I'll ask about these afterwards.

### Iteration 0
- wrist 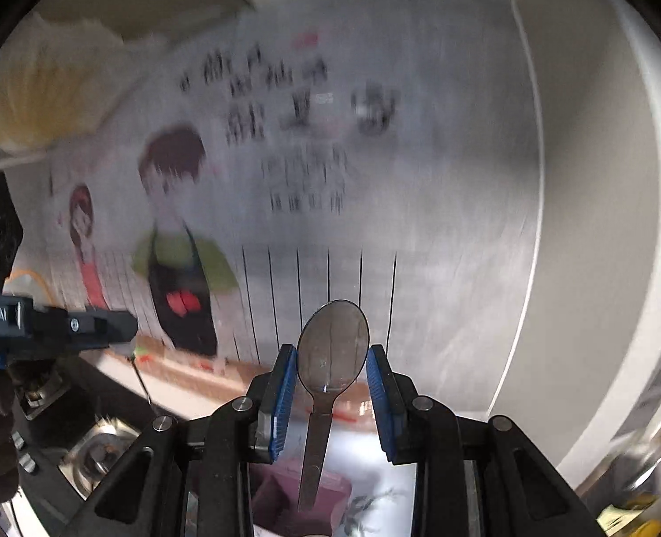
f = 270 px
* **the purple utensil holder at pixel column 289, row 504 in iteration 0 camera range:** 238 millimetres
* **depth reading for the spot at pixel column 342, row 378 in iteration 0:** 118 millimetres

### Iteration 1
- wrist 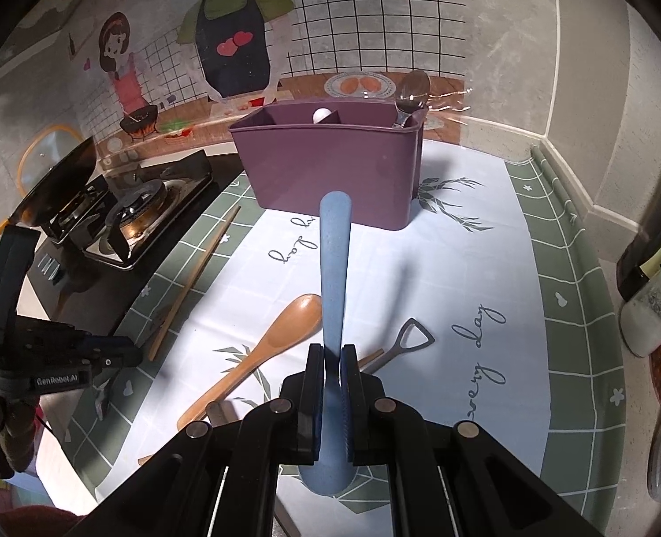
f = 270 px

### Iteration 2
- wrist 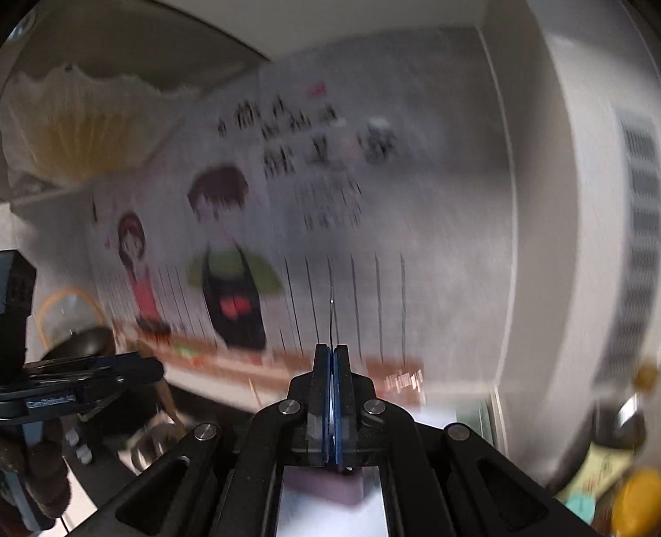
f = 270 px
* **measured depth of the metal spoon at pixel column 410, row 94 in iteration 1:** 208 millimetres

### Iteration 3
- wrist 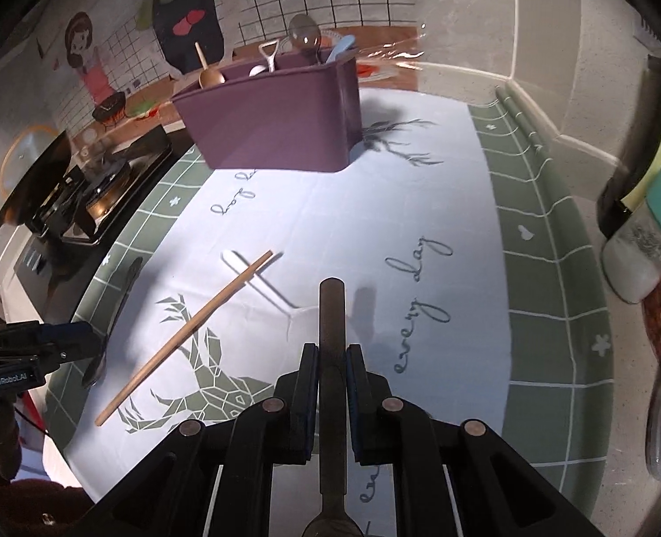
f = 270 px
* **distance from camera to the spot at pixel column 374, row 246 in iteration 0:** 322 millimetres
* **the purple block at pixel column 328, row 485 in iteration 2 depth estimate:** 267 millimetres
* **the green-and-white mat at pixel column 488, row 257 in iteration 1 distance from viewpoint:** 223 millimetres
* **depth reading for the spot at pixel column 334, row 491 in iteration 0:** 213 millimetres
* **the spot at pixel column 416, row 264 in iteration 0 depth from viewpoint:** 315 millimetres
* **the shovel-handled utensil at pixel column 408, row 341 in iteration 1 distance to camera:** 182 millimetres
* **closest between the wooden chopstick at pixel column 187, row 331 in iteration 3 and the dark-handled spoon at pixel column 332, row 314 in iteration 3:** the dark-handled spoon
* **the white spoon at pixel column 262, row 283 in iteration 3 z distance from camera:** 183 millimetres
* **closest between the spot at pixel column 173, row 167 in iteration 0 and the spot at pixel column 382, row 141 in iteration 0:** the spot at pixel column 382, row 141 in iteration 0
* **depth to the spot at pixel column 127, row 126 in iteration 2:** 400 millimetres
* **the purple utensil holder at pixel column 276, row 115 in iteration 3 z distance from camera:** 205 millimetres
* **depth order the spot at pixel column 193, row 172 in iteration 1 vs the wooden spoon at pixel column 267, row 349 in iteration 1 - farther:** the spot at pixel column 193, row 172 in iteration 1
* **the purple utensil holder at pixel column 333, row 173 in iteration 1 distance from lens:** 235 millimetres
